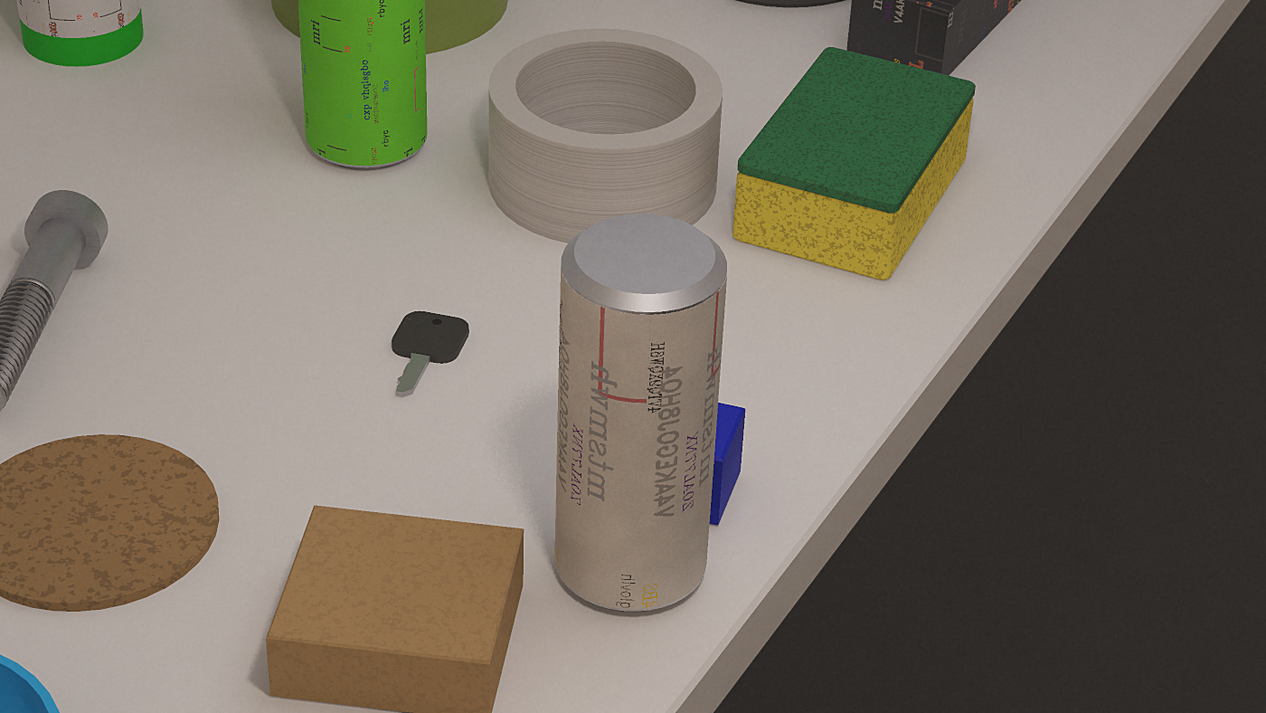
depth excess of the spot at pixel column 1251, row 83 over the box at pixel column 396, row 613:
2202mm.
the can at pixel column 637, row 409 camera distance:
774mm.
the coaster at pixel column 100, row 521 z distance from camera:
854mm.
